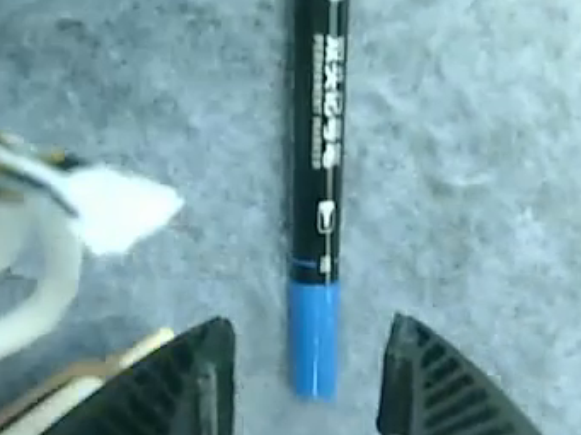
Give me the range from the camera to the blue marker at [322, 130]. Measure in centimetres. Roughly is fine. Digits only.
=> 15
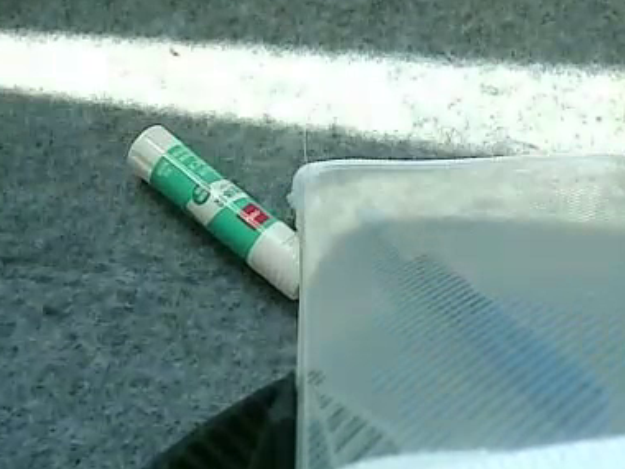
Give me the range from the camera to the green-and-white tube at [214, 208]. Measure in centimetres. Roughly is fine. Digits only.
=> 26
